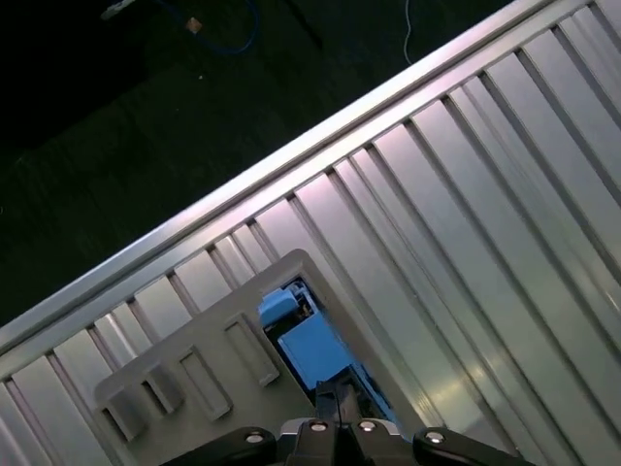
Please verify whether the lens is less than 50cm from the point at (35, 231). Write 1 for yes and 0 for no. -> 0
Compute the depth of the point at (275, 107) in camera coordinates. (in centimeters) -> It's roughly 116.1cm from the lens.
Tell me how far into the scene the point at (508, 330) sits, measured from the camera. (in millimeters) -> Looks like 323mm.
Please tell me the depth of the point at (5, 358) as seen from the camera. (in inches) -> About 12.4in from the camera.
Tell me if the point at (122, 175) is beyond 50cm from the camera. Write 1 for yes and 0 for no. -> 1
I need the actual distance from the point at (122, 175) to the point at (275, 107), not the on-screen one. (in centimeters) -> Just about 49.9cm.
